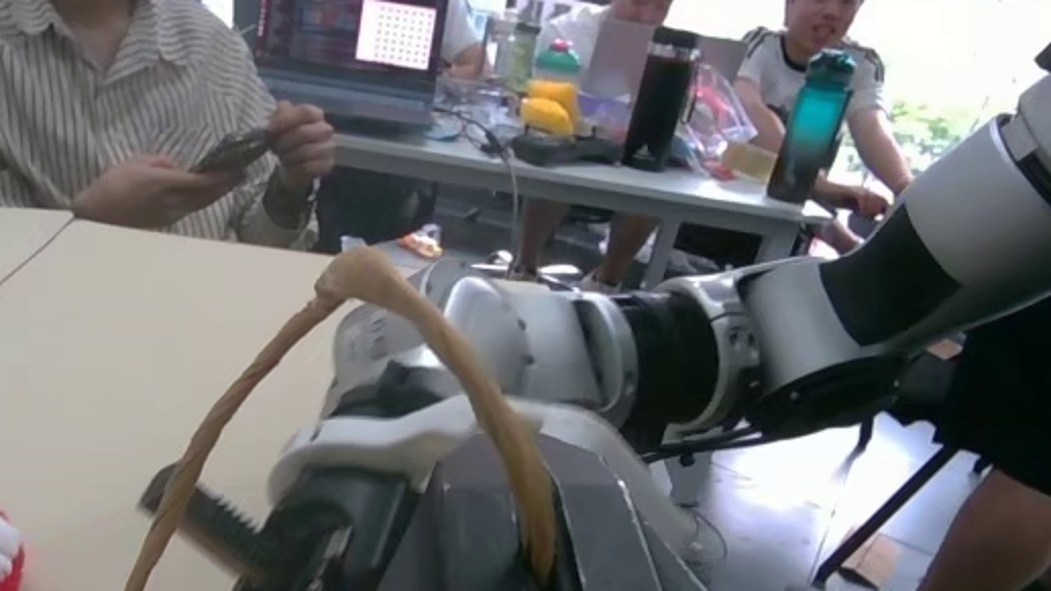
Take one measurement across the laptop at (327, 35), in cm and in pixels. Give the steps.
True span ≈ 27.4 cm
Opposite edges: (258, 26), (438, 51)
Span in the image = √((438 − 258)² + (51 − 26)²) = 182 px
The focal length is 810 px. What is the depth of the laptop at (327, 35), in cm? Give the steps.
Depth = focal length × true span / span in the image = 810 × 27.4 / 182 = 121.9 cm
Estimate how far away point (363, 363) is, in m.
0.281
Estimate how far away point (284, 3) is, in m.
1.188
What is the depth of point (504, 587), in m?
0.065
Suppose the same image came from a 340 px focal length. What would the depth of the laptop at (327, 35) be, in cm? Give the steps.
Depth = focal length × true span / span in the image = 340 × 27.4 / 182 = 51.2 cm
